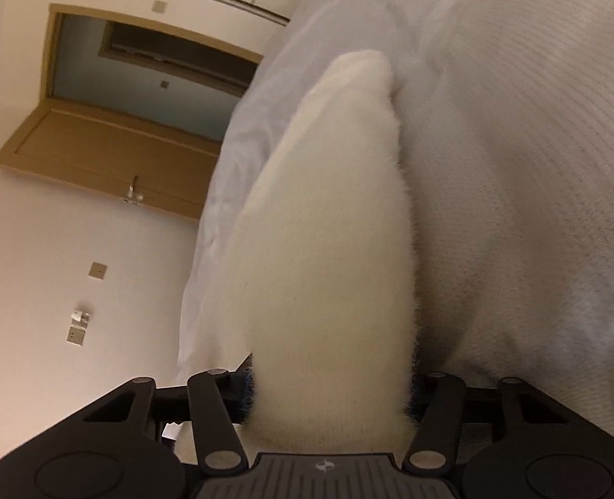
How far does the camera sit from the point at x=452, y=241? Answer in metres. 0.143 m
For the point at x=70, y=310 and the point at x=590, y=124, whose distance to the camera is larger? the point at x=70, y=310
Of the point at x=88, y=283 and the point at x=146, y=66, which has the smaller depth? the point at x=88, y=283
Could you estimate how far the point at x=506, y=360 is from the camera? Answer in metres. 0.102 m
Can you tell how far the point at x=604, y=278 is from the camera? Answer in metres. 0.073 m
I'd like to know the distance between the point at x=604, y=278 and the point at x=146, y=66. Answer in metres. 3.593 m
